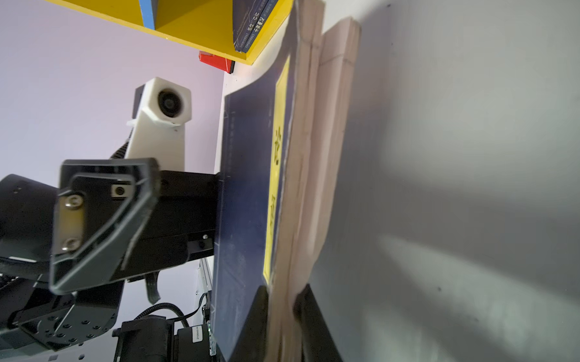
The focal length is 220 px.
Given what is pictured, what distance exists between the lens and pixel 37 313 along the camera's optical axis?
0.643 feet

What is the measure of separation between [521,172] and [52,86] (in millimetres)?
736

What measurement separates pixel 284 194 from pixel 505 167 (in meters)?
0.07

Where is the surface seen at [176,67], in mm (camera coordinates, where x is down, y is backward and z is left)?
(-274, -542, 295)

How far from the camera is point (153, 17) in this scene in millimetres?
247

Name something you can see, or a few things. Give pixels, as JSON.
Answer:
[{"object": "navy book", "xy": [242, 186]}]

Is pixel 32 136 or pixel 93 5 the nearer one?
pixel 93 5

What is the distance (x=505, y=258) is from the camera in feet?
0.23

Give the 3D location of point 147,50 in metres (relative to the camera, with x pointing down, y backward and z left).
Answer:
(-0.301, -0.512, 0.352)

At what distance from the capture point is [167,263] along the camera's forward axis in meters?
0.16

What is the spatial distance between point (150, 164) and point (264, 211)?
0.06 m

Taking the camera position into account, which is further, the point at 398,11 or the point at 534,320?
the point at 398,11

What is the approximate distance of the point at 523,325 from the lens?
0.07 metres

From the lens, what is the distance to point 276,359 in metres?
0.08

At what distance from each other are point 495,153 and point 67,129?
2.342 feet

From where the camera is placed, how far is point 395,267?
0.10m

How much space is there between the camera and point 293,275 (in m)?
0.08

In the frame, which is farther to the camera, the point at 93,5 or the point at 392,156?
the point at 93,5
